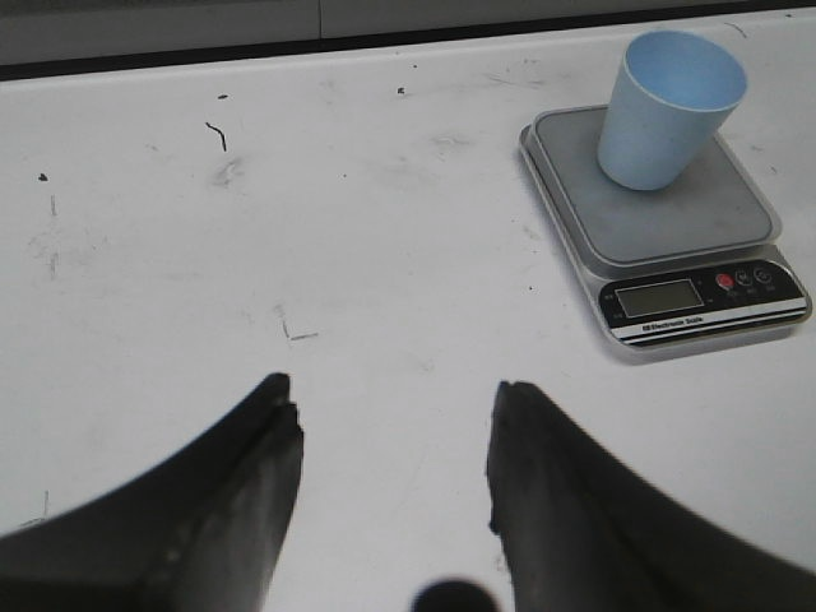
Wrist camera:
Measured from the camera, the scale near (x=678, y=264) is 415 millimeters away.
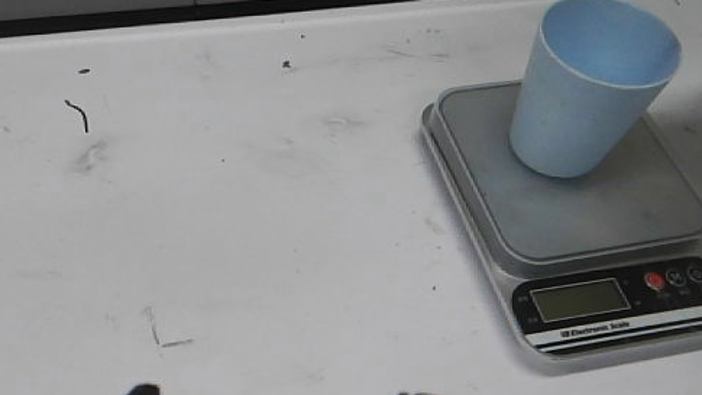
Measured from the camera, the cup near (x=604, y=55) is 408 millimeters away.
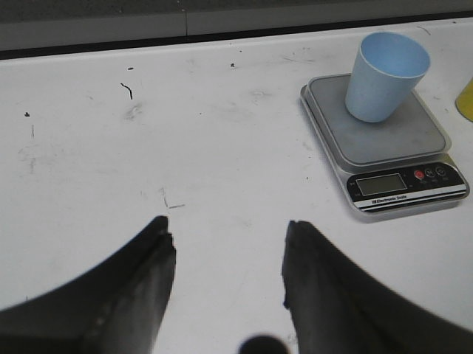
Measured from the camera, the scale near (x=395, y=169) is 419 millimeters away.
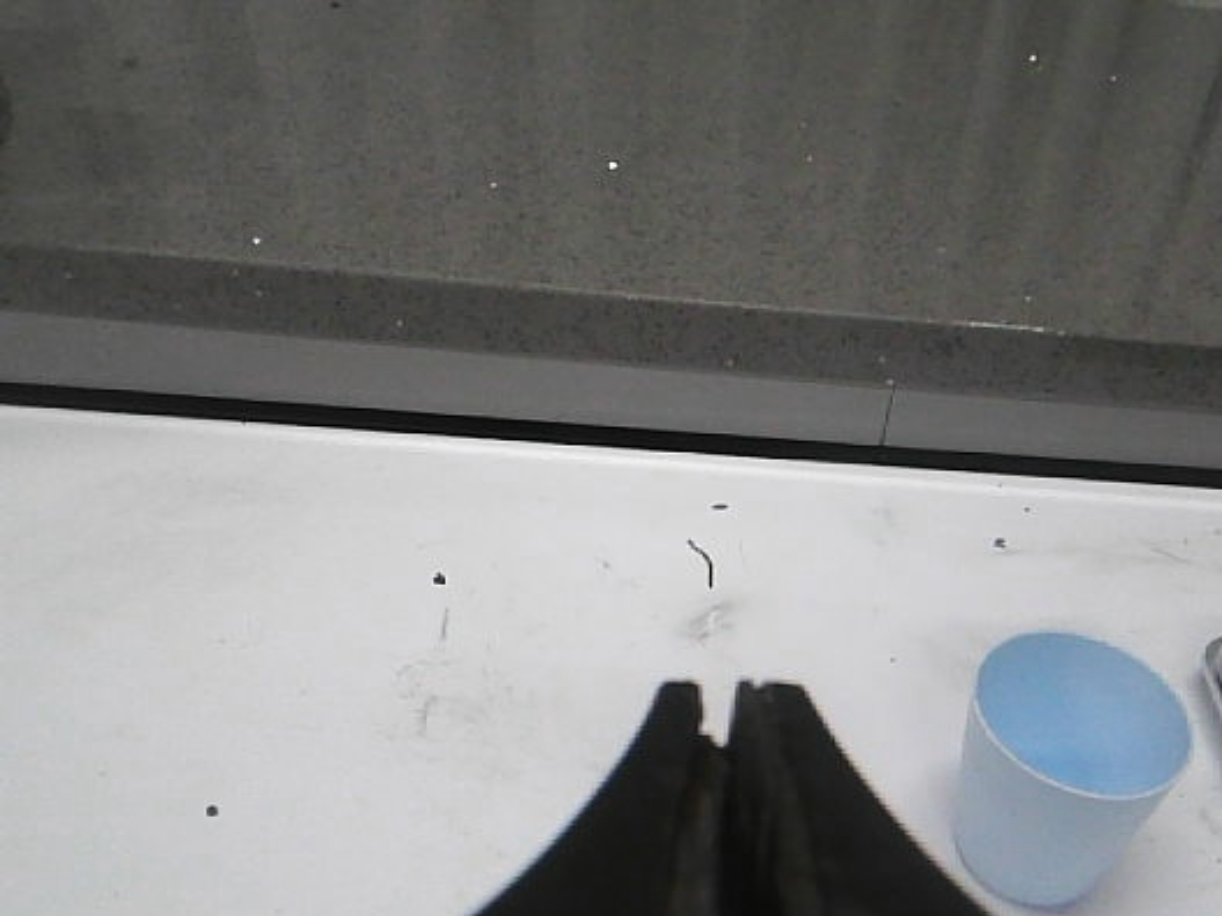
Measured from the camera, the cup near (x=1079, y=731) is 443 millimeters away.
